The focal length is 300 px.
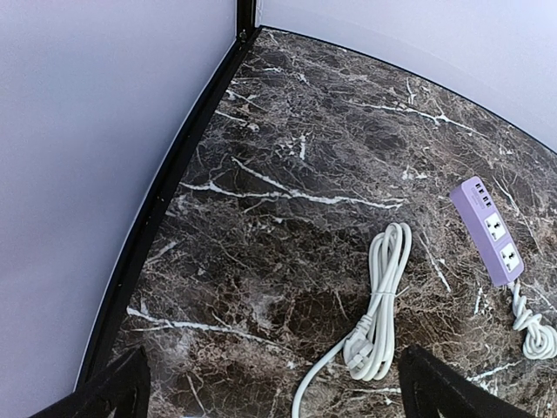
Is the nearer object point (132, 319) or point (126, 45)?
point (126, 45)

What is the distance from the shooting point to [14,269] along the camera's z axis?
0.566 ft

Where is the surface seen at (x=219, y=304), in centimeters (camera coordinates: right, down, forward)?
(-5.5, 10.0, 30.3)

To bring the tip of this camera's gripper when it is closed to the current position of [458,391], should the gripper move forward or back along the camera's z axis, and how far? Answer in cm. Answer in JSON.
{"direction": "back", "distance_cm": 3.5}

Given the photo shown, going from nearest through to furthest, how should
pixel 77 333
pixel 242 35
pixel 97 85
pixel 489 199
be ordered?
pixel 97 85 → pixel 77 333 → pixel 489 199 → pixel 242 35

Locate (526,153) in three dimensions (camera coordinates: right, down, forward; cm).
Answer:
(51.7, -11.4, 44.5)

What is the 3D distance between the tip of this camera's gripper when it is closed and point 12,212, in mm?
211

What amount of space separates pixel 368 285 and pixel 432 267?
0.317ft

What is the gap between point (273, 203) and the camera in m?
0.35

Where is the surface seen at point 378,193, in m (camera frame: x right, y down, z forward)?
(0.139, -0.021, 0.371)

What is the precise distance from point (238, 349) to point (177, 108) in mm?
327

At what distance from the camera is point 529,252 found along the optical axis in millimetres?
362

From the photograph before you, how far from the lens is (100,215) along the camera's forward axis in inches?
11.41

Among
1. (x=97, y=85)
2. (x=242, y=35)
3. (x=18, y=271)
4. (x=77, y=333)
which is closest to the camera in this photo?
(x=18, y=271)

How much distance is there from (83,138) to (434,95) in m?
0.54

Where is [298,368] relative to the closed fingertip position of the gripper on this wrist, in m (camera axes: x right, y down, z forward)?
(0.027, 0.113, 0.192)

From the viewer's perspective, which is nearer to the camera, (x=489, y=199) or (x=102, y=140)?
(x=102, y=140)

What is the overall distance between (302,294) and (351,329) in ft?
0.22

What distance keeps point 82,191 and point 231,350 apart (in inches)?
8.58

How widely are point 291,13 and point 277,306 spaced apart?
19.52 inches

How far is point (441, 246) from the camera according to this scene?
35.1 cm

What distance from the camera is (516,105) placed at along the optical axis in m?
0.45

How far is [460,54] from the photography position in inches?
16.62

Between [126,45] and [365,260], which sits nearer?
[126,45]

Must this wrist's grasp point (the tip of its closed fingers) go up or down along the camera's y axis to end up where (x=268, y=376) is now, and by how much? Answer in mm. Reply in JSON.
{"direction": "down", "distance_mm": 119}

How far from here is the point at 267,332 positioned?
296mm

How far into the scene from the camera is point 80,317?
284mm
